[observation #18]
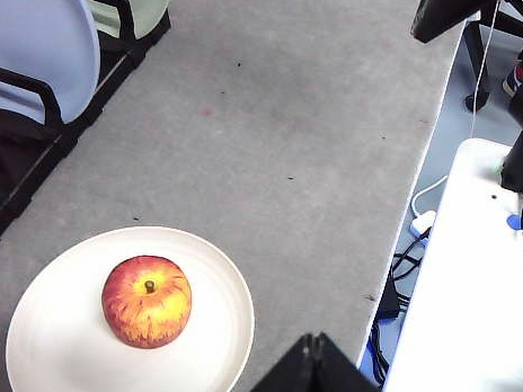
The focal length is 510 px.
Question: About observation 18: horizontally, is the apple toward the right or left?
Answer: left

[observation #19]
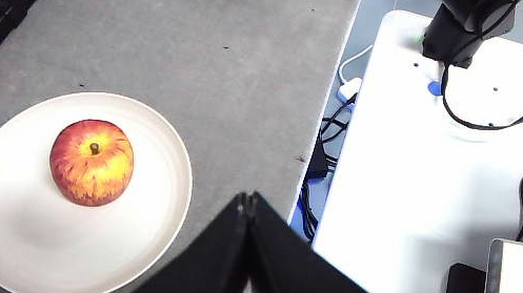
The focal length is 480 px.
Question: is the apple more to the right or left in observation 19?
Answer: left

